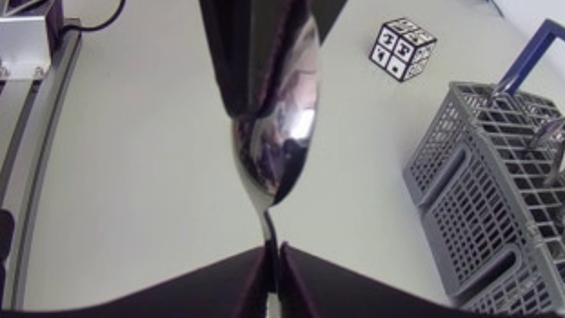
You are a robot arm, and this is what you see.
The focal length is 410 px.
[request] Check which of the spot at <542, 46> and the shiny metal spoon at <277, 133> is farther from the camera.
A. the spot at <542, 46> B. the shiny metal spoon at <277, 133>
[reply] A. the spot at <542, 46>
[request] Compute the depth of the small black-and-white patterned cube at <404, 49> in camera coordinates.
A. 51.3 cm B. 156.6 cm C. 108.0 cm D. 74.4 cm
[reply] A. 51.3 cm
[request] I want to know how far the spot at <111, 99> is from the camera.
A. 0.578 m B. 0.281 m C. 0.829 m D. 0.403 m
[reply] D. 0.403 m
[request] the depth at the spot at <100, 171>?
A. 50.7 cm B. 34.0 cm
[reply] B. 34.0 cm
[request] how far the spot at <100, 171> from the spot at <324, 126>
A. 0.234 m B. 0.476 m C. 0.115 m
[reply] A. 0.234 m
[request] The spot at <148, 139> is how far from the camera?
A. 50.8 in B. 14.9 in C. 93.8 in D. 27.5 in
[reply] B. 14.9 in
